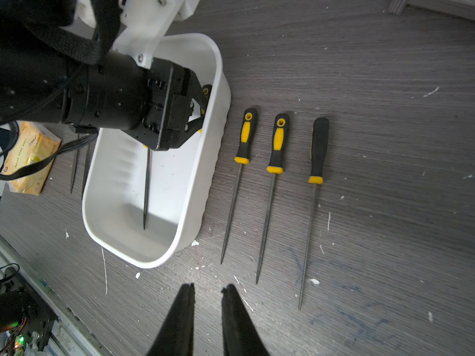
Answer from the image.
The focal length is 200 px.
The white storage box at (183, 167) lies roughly 7.8 in from the fingertips.
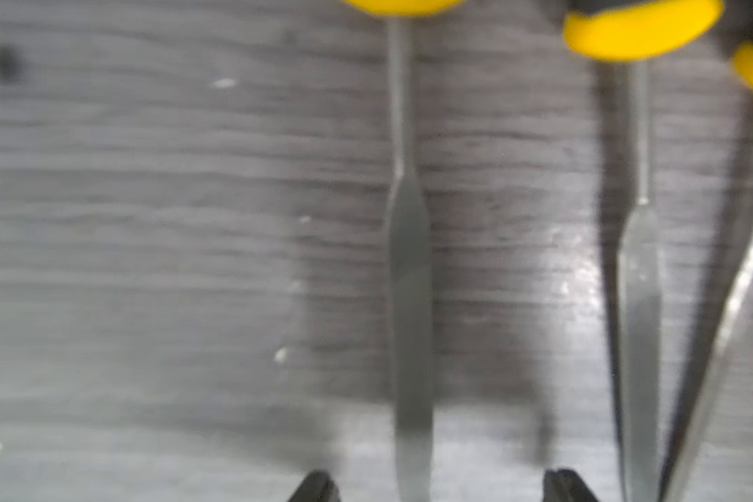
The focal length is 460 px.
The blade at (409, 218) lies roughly 2.3 in from the fingertips.
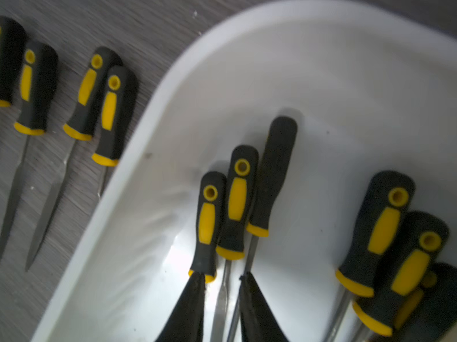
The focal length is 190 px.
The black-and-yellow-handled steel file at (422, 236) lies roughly 3.7 in from the fingertips.
